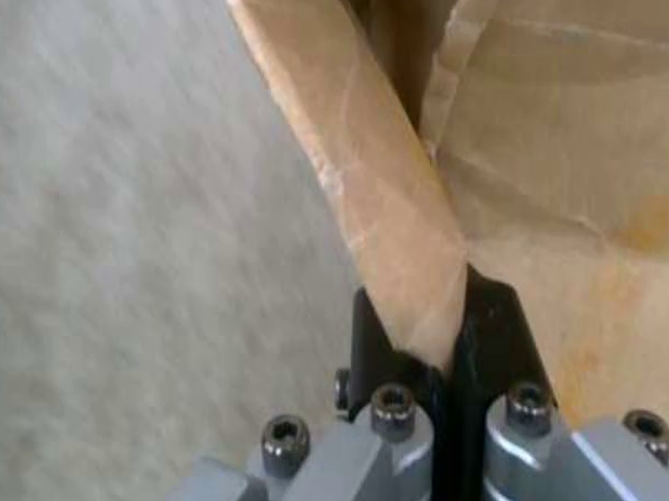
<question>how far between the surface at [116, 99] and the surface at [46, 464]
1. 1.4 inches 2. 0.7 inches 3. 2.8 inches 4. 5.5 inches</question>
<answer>4</answer>
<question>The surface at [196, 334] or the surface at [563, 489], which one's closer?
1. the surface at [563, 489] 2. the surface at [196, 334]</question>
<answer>1</answer>
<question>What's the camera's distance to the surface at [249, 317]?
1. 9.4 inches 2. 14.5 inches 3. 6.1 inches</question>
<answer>1</answer>
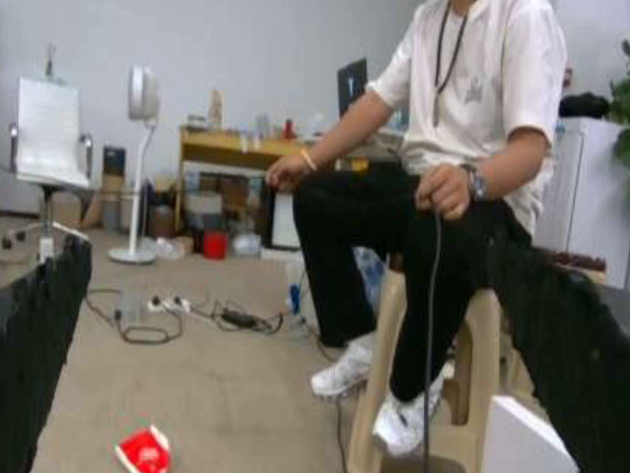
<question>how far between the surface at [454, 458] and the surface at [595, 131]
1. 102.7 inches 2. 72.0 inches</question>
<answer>1</answer>
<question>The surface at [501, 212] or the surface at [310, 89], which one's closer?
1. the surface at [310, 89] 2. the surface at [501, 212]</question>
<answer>2</answer>
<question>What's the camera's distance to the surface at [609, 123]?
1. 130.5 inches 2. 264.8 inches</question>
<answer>1</answer>
